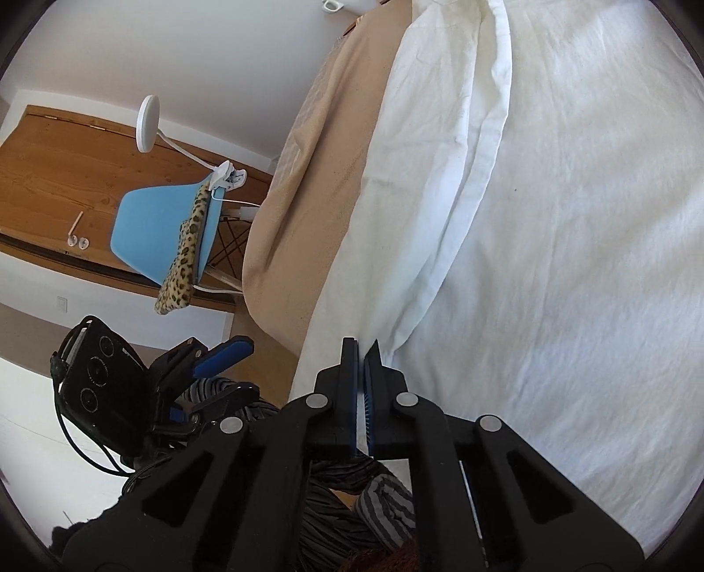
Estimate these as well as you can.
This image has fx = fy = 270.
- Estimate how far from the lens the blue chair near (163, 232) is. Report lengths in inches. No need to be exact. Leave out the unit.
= 32
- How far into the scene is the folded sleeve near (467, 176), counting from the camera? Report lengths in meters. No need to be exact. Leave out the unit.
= 0.12
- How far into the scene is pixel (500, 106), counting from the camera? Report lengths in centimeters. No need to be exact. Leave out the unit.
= 10
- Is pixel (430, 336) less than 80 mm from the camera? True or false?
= False.
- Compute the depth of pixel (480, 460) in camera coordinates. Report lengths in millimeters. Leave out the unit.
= 56
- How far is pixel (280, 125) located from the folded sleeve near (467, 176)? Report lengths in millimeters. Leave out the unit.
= 1271
